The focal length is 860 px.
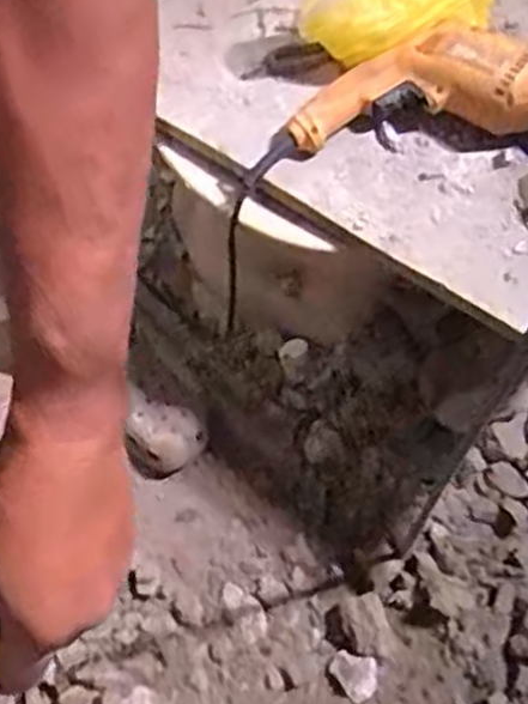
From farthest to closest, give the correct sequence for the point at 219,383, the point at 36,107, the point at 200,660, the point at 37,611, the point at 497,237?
the point at 219,383
the point at 200,660
the point at 497,237
the point at 37,611
the point at 36,107

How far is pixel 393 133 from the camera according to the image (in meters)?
0.821

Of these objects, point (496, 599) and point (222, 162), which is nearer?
point (222, 162)

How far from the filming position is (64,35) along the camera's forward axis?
13.21 inches

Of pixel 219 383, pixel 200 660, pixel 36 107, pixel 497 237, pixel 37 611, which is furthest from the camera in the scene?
pixel 219 383

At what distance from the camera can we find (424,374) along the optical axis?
41.19 inches

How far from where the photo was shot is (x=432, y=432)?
1.030 metres

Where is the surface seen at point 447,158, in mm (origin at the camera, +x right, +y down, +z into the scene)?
(174, -185, 811)

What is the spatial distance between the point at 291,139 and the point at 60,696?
0.605 m

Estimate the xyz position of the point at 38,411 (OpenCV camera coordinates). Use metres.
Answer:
(-0.096, 0.025, 0.365)

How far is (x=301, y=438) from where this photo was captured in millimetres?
1077

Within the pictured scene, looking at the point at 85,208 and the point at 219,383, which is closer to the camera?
the point at 85,208

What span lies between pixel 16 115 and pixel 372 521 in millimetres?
768

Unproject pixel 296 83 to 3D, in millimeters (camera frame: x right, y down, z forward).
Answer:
(32, -270, 846)

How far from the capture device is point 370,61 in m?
0.799

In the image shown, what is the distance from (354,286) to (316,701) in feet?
1.584

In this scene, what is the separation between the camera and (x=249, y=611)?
3.220ft

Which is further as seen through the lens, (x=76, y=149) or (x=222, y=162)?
(x=222, y=162)

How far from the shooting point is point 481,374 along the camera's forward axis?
1009 mm

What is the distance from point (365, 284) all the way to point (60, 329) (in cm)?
76.4

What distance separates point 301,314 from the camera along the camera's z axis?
1108 millimetres

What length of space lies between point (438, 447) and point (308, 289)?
10.15 inches

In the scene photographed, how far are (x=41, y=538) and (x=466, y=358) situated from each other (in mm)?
735
